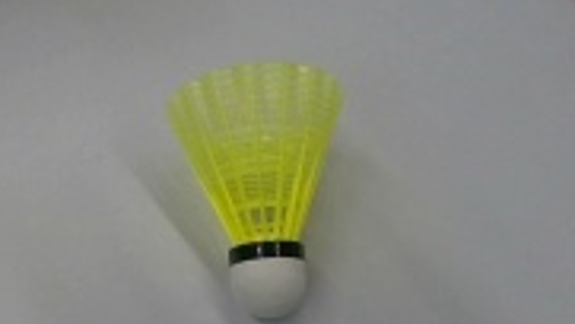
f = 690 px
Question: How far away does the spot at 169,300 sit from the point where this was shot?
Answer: approx. 0.24 m

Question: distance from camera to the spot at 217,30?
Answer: approx. 0.33 m

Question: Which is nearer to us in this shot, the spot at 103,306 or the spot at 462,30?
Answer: the spot at 103,306

